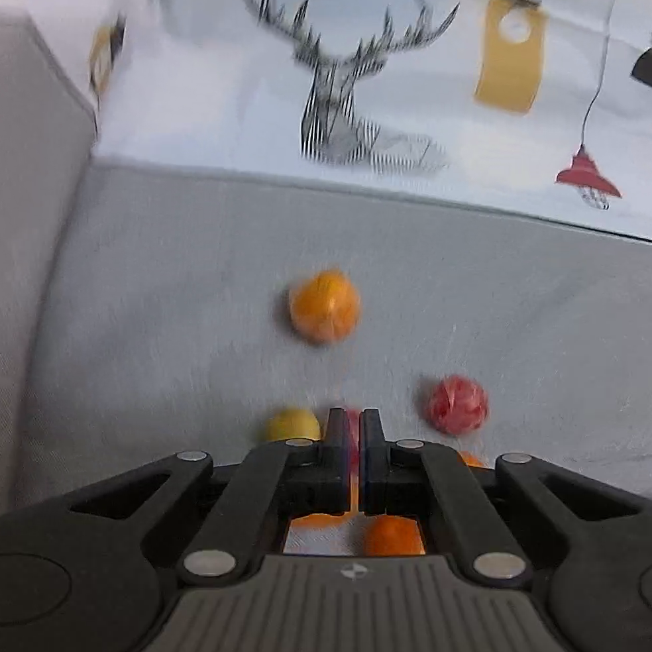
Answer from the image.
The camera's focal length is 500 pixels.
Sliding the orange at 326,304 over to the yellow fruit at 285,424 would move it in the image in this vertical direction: down.
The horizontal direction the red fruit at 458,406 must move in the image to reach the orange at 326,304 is left.
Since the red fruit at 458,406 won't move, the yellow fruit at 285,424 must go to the right in the image to meet it.
